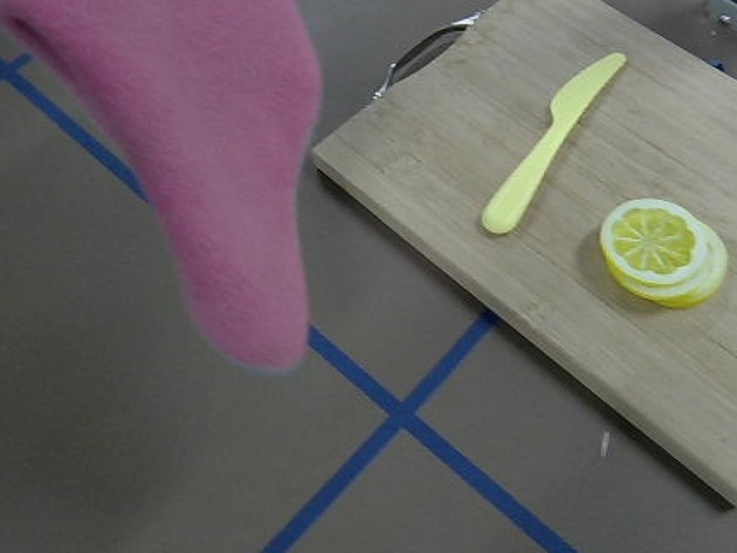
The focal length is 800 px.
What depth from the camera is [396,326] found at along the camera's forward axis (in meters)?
0.472

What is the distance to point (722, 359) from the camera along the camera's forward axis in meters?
0.425

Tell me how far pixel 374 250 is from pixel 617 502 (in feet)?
0.673

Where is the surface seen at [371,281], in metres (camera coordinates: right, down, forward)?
(0.002, 0.003, 0.489)

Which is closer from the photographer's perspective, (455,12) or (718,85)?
(718,85)

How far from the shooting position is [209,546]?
1.384ft

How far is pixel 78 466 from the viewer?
45.1 cm

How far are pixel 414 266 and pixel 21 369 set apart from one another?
9.33 inches

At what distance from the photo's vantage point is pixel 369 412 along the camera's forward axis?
1.470ft

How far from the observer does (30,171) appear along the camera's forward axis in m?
0.557

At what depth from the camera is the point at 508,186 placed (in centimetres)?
48.7

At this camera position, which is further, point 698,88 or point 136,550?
point 698,88

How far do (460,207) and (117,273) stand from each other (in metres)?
0.216

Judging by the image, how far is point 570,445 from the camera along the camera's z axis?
0.426m

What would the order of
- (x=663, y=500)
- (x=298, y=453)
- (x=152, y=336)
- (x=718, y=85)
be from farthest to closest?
(x=718, y=85), (x=152, y=336), (x=298, y=453), (x=663, y=500)

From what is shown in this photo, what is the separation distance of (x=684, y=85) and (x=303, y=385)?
32.1 centimetres

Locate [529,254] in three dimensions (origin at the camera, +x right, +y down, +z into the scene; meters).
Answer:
(0.096, -0.013, 0.470)

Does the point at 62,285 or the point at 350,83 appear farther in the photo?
the point at 350,83

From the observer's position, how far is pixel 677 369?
425 mm

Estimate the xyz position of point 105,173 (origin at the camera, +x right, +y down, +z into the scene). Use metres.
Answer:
(-0.175, -0.069, 0.550)

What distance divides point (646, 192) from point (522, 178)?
78 mm

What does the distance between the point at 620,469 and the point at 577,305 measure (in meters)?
0.093

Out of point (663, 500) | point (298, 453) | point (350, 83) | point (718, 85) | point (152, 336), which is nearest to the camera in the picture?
point (663, 500)
